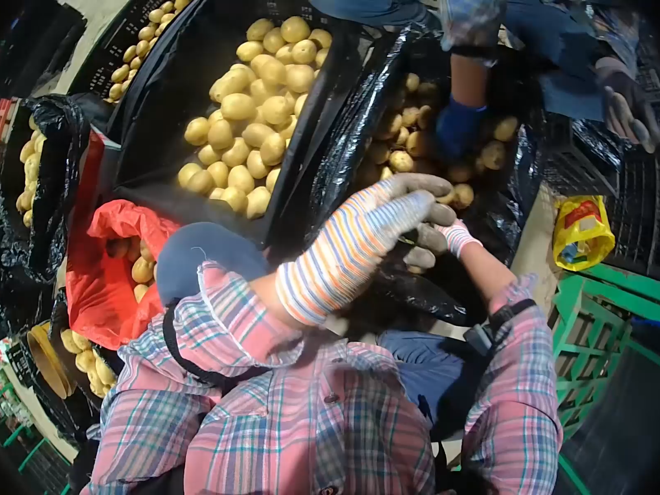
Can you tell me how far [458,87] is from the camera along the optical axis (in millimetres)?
316

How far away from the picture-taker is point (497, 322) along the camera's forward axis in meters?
0.28

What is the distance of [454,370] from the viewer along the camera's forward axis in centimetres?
34.6

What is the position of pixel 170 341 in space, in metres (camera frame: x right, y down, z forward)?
(-0.153, 0.090, 0.197)

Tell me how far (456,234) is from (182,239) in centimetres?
43.9

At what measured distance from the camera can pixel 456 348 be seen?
0.40 m

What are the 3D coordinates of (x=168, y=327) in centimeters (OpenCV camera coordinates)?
(-15.8, 7.8, 20.2)

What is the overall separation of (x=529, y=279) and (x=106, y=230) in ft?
2.42

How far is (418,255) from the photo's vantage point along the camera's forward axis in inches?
8.34

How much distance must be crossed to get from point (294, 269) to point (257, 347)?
6.6 centimetres

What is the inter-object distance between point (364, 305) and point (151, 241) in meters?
0.53

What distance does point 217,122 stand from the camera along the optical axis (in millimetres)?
515

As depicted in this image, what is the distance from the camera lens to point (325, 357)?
0.31 metres

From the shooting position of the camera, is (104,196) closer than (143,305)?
No

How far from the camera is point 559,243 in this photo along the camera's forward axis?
0.61 metres

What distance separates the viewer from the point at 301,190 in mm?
424

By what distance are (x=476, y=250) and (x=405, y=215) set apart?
0.974 ft

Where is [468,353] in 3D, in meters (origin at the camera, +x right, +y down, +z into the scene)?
(0.236, 0.182, 0.360)

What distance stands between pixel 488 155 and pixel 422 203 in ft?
1.48
